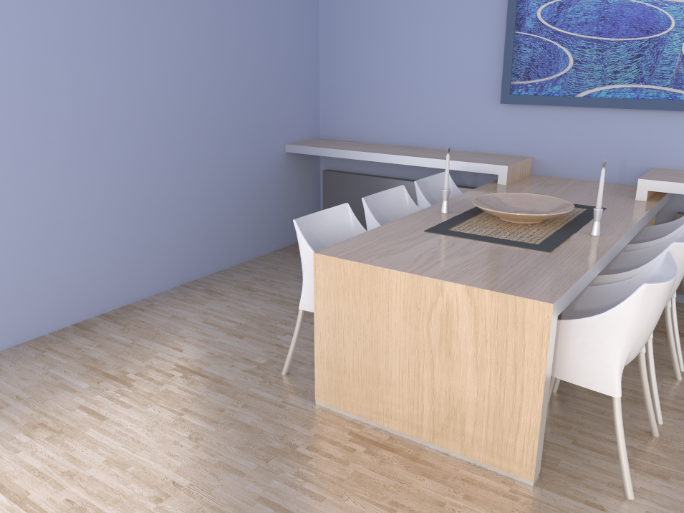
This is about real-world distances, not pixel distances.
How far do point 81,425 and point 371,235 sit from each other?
1.51 m

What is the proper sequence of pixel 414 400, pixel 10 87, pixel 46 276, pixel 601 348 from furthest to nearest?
pixel 46 276, pixel 10 87, pixel 414 400, pixel 601 348

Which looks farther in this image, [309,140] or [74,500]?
[309,140]

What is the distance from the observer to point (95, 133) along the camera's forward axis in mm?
3628

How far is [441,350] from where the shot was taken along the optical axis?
95.2 inches

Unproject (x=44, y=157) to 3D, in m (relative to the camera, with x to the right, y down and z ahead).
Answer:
(-1.60, -0.53, 3.40)

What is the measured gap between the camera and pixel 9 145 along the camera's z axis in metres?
3.23

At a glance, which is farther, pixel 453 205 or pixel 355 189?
pixel 355 189

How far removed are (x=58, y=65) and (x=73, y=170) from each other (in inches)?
22.1

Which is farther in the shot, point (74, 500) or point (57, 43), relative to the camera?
point (57, 43)

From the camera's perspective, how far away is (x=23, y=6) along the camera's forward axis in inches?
125

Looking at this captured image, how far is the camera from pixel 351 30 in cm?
496

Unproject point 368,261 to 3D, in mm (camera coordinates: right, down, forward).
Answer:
(106, 19, 2555)

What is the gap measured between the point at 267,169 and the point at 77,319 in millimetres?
1848

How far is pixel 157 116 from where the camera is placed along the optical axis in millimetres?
3967

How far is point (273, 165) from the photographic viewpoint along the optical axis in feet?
16.2

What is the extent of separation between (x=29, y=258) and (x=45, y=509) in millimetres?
1646

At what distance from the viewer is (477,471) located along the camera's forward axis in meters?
2.42

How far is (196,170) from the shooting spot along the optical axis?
4.31 m

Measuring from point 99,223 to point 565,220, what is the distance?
2617 mm

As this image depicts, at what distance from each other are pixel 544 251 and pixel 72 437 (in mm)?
2114

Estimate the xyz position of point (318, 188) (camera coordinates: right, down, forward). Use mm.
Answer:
(-204, -591, 5487)

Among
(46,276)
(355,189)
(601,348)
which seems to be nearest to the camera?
(601,348)
